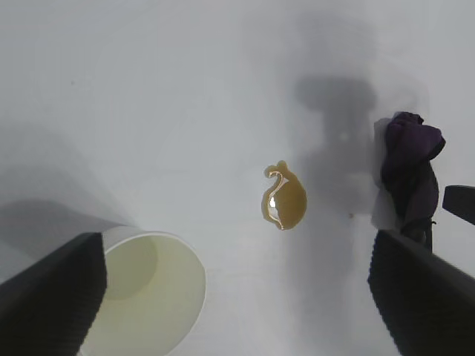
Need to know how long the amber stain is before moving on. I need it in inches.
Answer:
2 inches
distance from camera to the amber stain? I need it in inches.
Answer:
13 inches
